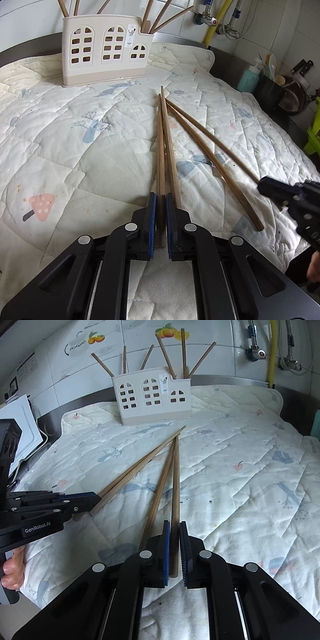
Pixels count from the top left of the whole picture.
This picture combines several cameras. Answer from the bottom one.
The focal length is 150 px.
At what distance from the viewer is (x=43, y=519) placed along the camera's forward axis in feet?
0.310

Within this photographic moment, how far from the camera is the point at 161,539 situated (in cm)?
9.0

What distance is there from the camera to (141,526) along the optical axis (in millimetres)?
148

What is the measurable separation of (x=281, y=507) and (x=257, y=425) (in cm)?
25.9

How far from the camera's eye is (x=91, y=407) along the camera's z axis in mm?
442

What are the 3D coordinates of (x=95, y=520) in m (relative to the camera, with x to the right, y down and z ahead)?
(-0.077, 0.046, 0.162)

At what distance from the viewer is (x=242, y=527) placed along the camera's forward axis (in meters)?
0.125

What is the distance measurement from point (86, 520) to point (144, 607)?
0.395ft

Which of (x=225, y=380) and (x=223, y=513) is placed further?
(x=225, y=380)

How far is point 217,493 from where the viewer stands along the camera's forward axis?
0.534ft

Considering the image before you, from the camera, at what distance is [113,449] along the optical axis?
287 millimetres

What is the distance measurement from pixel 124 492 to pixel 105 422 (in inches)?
14.18

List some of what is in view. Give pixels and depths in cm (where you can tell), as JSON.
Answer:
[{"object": "white utensil holder", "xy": [151, 396], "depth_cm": 33.0}, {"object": "white appliance", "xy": [20, 423]}, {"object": "loose chopstick", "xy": [159, 489], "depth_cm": 17.8}]

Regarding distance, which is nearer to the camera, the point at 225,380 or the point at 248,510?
the point at 248,510

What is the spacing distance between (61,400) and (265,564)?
732 mm

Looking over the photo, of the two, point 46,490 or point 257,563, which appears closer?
point 257,563

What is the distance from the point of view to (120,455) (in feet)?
0.863

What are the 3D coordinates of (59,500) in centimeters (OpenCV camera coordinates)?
(-11.7, 2.2, 14.6)
